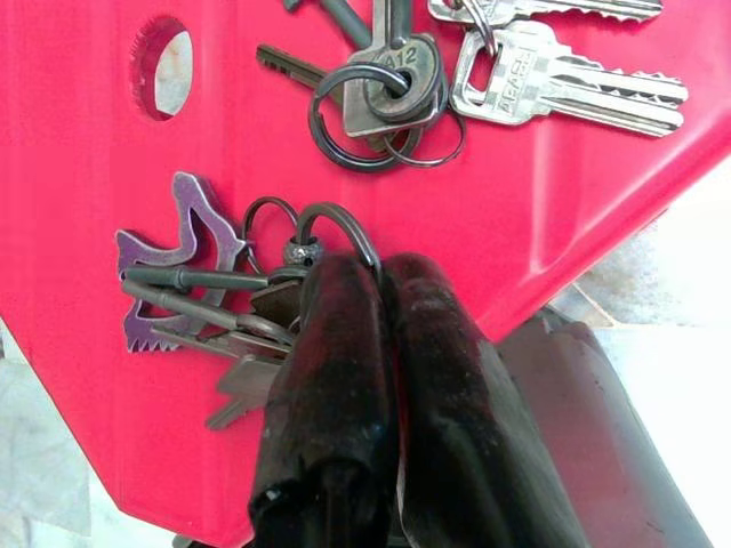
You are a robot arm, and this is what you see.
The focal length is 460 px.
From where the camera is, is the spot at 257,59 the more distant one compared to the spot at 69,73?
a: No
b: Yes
a
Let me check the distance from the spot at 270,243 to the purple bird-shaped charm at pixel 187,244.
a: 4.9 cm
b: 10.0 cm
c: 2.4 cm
c
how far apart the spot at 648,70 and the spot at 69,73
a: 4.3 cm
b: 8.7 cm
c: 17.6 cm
c
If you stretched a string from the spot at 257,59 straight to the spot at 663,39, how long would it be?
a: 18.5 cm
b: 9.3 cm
b
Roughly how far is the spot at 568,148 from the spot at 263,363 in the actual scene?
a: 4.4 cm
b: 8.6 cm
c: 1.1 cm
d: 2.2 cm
b
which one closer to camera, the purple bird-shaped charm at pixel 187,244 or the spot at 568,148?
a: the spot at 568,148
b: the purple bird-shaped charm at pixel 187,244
a
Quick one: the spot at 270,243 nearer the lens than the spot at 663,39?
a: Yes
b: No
b
